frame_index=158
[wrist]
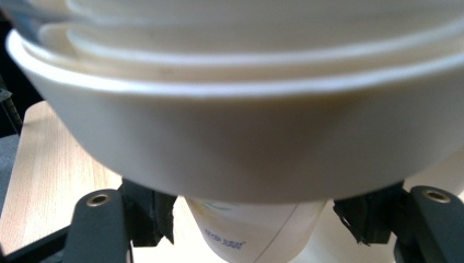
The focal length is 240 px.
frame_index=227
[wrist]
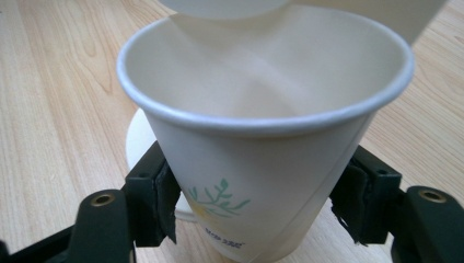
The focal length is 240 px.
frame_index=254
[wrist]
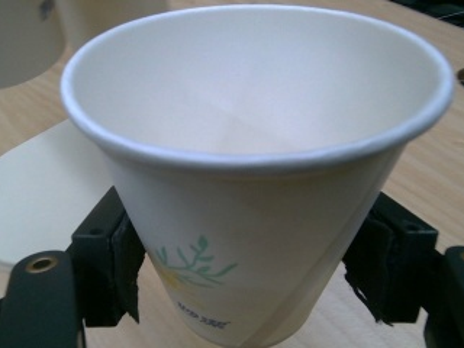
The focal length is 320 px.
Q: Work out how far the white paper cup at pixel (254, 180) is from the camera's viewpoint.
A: Around 3.9 cm.
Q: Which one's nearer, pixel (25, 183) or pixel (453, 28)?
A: Pixel (25, 183).
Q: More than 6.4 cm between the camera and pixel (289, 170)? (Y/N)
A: N.
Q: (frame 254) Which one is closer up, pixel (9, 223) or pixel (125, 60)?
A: Pixel (125, 60).
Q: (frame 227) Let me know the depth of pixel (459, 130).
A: Around 16.3 cm.
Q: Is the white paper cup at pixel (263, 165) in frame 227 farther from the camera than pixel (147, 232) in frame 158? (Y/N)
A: N.
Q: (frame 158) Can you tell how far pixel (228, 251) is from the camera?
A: Around 8.7 cm.
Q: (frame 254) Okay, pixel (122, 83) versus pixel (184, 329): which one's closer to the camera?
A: Pixel (122, 83).
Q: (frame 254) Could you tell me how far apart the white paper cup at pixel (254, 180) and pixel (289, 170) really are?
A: Around 0.4 cm.
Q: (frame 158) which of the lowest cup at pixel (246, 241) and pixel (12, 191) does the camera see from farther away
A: Pixel (12, 191).
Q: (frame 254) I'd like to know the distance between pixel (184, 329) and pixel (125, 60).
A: Around 13.9 cm.
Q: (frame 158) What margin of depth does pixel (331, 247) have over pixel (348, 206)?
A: Around 10.9 cm.
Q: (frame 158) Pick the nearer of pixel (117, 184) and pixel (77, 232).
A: Pixel (77, 232).
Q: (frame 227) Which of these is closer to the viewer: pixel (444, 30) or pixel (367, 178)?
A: Pixel (367, 178).
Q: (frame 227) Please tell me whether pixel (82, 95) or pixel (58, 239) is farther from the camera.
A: Pixel (82, 95).
